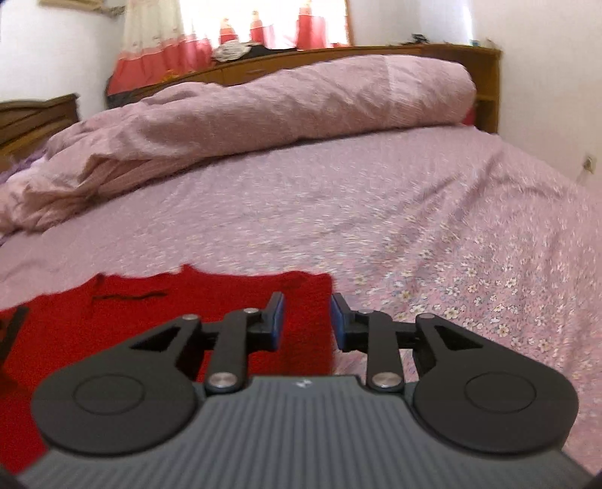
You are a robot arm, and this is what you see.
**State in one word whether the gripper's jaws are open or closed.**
Open

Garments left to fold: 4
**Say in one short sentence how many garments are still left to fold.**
There are 4 garments left to fold.

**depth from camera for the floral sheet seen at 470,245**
About 251 millimetres.

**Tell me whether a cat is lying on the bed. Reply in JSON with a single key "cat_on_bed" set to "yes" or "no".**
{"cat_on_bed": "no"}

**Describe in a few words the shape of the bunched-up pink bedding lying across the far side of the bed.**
a long, thick roll

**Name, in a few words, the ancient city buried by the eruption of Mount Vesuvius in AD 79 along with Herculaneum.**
Pompeii

